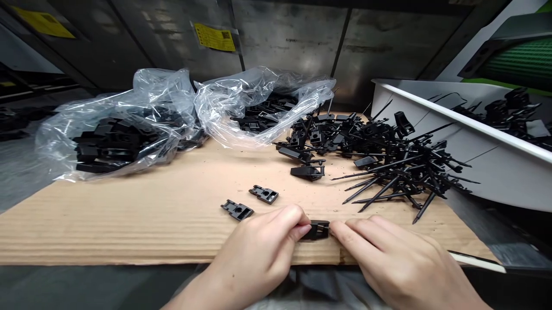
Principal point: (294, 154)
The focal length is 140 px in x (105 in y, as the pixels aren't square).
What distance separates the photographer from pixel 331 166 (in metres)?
0.242

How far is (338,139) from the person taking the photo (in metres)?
0.220

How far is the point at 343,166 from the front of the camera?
0.801ft

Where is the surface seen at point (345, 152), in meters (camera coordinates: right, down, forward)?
(0.098, -0.005, 0.265)

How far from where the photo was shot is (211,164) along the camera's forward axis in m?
0.234

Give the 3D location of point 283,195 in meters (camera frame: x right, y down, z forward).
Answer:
(-0.017, 0.077, 0.193)

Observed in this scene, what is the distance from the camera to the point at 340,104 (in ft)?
1.666

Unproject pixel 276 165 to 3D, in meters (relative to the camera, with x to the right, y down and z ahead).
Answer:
(-0.033, 0.025, 0.239)

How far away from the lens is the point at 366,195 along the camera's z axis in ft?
0.654

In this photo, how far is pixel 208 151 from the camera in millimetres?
257

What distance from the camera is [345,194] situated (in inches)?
7.88

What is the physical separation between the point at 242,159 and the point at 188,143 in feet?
0.363

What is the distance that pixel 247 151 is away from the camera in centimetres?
26.2

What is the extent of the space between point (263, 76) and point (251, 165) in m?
0.270

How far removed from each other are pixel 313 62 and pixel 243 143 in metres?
0.513

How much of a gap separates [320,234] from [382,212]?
9.4cm

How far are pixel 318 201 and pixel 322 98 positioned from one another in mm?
241
